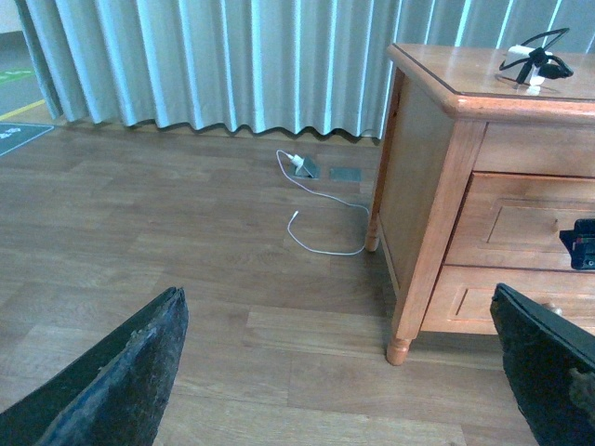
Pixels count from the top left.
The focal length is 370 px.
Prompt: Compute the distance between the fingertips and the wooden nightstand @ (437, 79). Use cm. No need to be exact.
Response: 45 centimeters

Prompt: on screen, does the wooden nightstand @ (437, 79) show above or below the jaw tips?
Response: above

